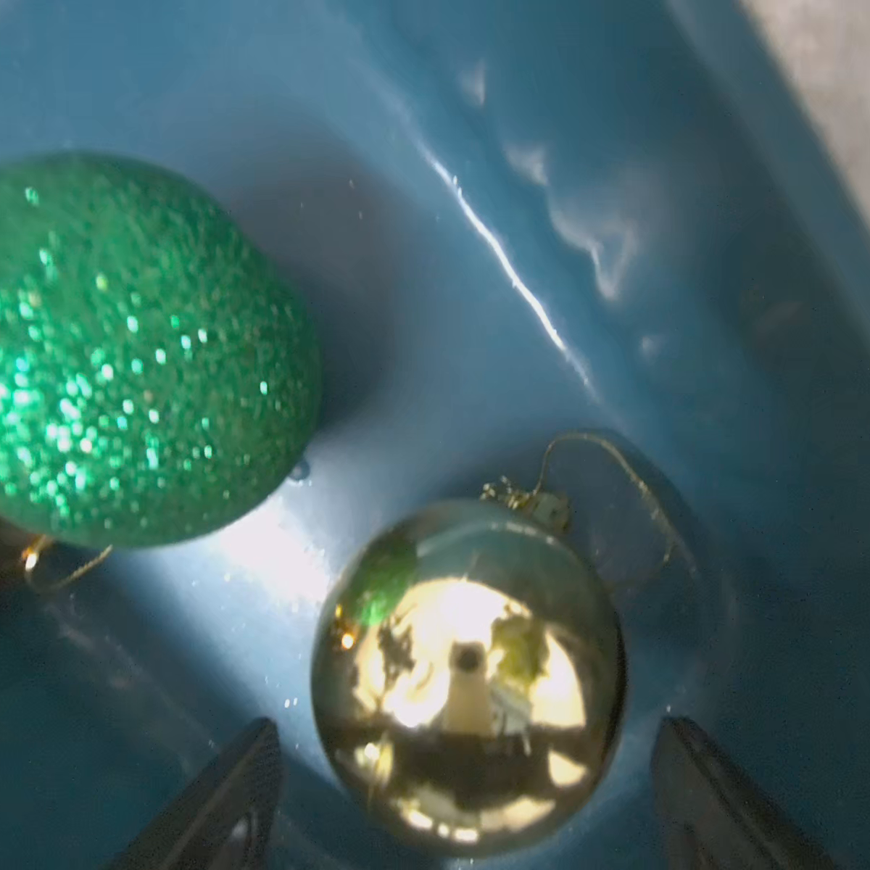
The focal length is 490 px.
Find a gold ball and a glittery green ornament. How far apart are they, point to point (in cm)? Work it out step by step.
Gold ball: pixel (469, 665), depth ≈ 8.0 cm
Glittery green ornament: pixel (102, 342), depth ≈ 6.5 cm
Offset across the image ≈ 6.7 cm
Depth offset = 8.0 - 6.5 = 1.5 cm
Distance = √(offset across the image² + depth offset²) = √(6.7² + 1.5²) = 6.9 cm
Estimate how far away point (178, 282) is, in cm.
6.8
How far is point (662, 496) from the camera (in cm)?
12.0
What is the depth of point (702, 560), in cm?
12.2
